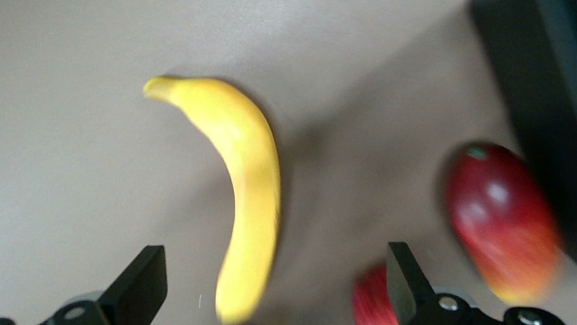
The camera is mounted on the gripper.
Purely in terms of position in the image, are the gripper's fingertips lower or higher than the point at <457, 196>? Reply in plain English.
In the image, the gripper's fingertips appear lower than the point at <457, 196>.

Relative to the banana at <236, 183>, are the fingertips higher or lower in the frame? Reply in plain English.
The fingertips are lower in the frame.

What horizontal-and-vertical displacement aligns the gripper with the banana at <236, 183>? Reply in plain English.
You'd go 36 millimetres to the left and 4 millimetres up.

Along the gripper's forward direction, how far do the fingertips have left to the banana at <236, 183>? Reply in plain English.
Approximately 96 millimetres.

